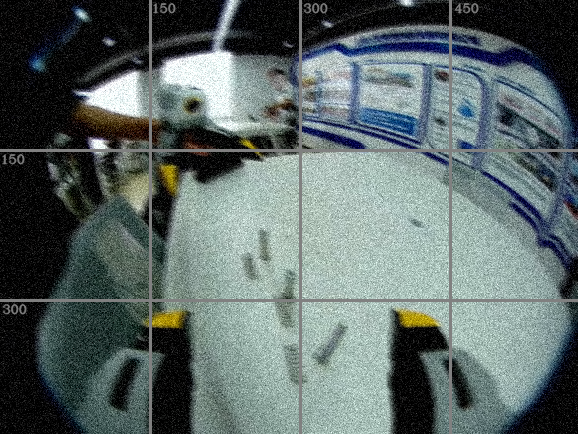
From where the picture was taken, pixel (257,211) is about 46 centimetres away.
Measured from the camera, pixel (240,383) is 16 centimetres away.
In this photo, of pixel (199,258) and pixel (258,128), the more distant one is pixel (258,128).
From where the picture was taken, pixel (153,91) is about 266 centimetres away.
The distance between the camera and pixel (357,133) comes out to 264 centimetres.
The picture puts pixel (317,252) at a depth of 35 centimetres.
